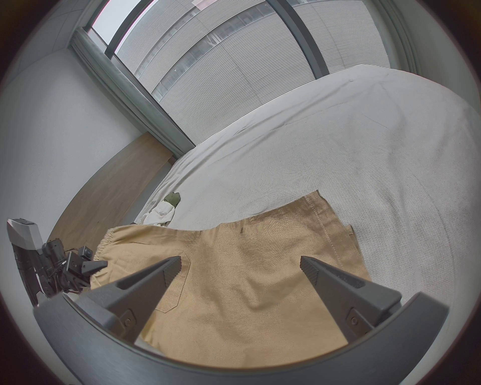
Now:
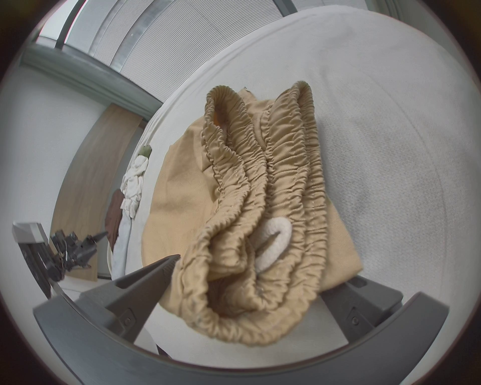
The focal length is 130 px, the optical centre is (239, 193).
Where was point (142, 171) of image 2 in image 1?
[166, 221]
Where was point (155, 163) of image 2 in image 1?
[184, 221]
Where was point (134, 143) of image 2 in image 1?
[159, 178]
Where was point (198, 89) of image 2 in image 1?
[240, 150]
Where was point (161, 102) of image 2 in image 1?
[194, 145]
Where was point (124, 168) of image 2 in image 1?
[143, 199]
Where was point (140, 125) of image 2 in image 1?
[169, 161]
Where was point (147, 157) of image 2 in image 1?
[174, 206]
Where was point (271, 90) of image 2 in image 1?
[347, 203]
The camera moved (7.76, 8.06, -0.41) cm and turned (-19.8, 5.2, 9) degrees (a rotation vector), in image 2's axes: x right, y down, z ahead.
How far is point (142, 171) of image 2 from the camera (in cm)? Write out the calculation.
Match in image 1: (166, 221)
Lens distortion: too large to triangulate
Depth by eye ~ 41.3 cm
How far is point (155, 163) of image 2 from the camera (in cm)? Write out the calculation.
Match in image 1: (184, 221)
Lens distortion: too large to triangulate
Depth by eye ~ 36.0 cm
